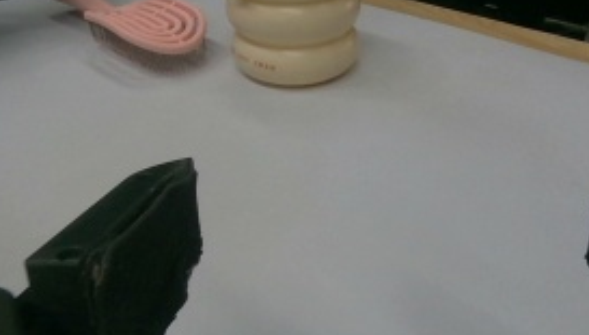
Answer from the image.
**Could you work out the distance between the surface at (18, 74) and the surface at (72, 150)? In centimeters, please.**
13.7 centimeters

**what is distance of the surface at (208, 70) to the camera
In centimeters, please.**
39.4 centimeters

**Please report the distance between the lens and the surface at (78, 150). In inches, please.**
12.3 inches

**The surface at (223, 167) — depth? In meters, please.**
0.290 meters

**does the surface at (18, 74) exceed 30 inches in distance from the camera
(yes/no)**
No

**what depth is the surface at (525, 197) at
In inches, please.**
9.8 inches

